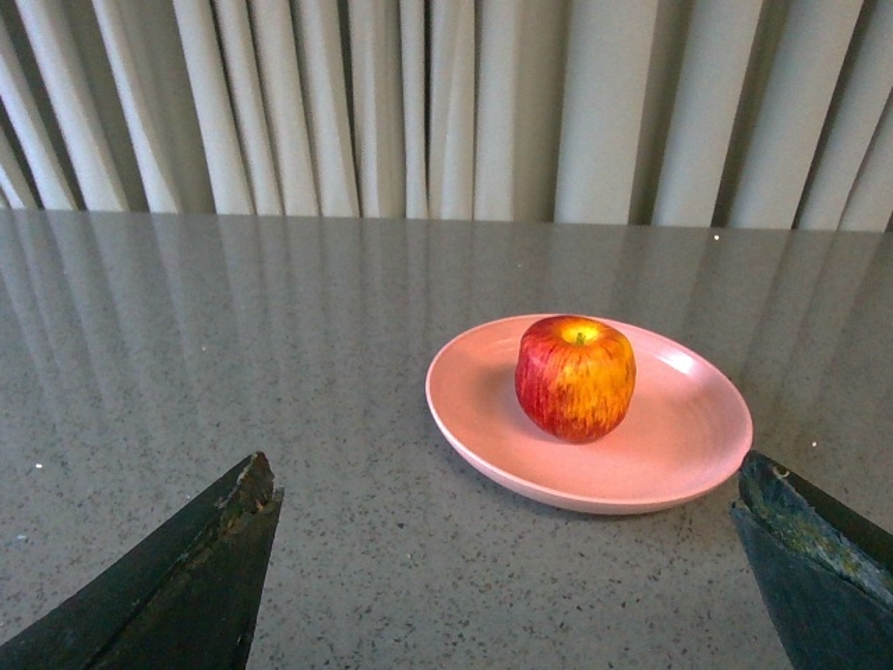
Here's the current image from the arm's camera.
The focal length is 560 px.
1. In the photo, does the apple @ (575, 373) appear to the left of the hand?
No
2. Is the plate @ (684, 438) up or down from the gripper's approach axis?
You'd move down.
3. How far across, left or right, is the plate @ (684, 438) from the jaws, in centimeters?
Roughly 13.4 centimeters right for the plate @ (684, 438).
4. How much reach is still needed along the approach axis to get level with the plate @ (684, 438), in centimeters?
It's 18.0 centimeters.
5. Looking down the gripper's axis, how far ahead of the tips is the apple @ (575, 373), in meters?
Roughly 0.171 meters.
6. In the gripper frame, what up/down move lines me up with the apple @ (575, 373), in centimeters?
Move the gripper 9.3 centimeters down.
